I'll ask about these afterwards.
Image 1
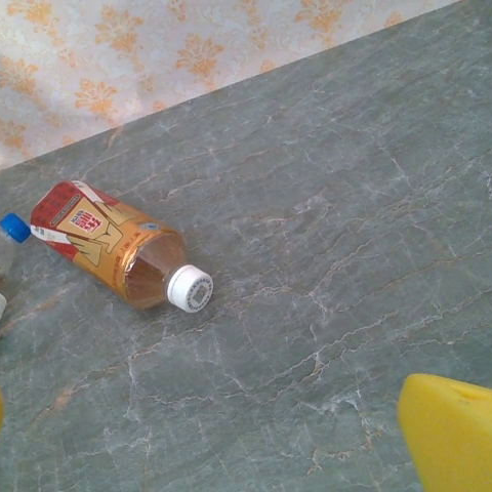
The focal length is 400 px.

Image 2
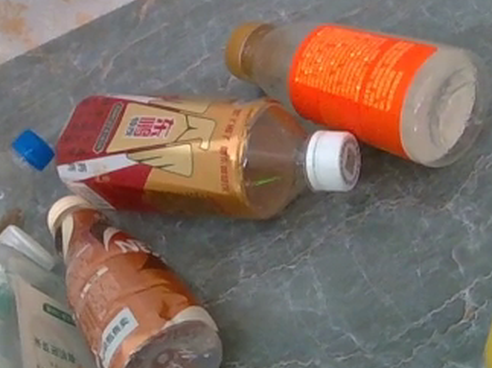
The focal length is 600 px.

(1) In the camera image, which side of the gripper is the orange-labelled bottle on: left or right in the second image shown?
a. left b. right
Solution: b
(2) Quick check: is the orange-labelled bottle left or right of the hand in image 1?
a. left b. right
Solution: a
